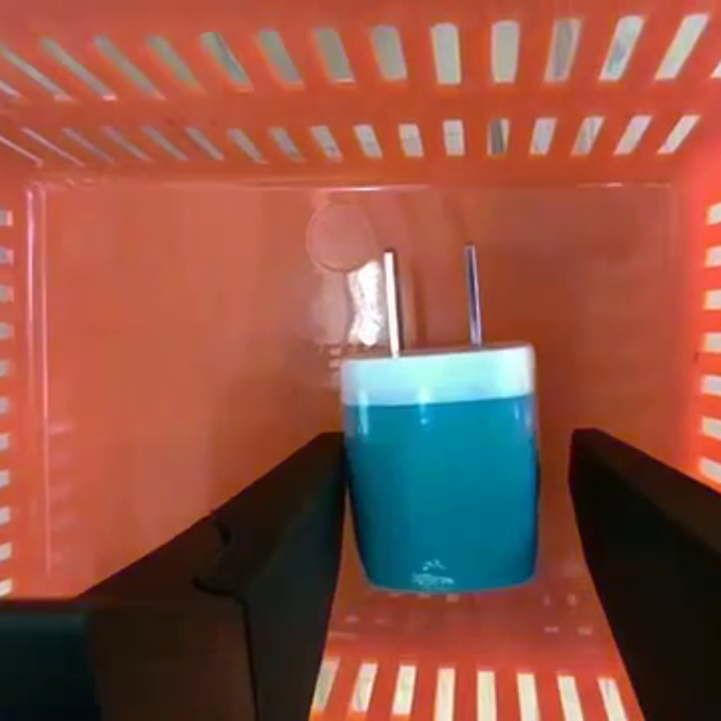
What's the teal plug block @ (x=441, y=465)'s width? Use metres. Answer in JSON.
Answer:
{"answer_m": 0.028}
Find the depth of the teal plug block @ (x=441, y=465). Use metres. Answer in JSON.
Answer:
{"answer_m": 0.093}
